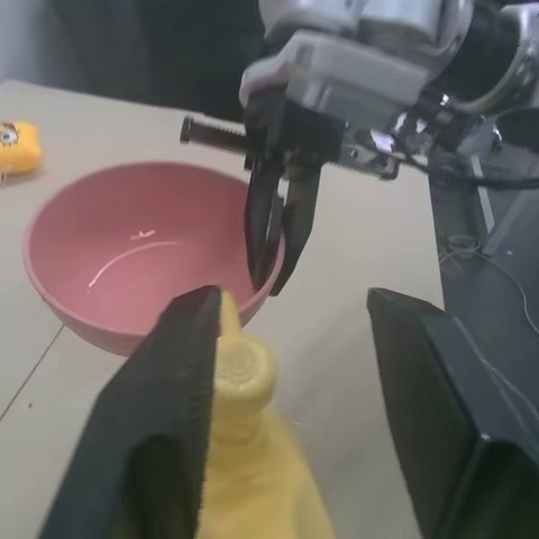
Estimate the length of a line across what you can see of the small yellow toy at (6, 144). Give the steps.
Actual size: about 6.4 cm
Opposite edges: (5, 122), (9, 173)
Apparent size = sqrt((9 - 5)^2 + (173 - 122)^2) = 51 px
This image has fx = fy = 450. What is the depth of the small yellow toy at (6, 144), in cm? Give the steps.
Depth = focal length * actual size / apparent size = 450 * 6.4 / 51 = 56.5 cm
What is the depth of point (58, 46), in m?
0.837
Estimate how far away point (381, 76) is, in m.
0.193
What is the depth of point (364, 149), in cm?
23.3
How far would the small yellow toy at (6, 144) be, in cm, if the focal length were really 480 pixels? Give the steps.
Depth = focal length * actual size / apparent size = 480 * 6.4 / 51 = 60.2 cm
